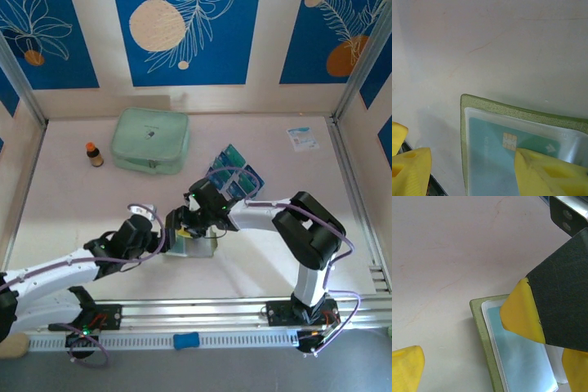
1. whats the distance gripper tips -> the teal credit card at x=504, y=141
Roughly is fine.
about 24 millimetres
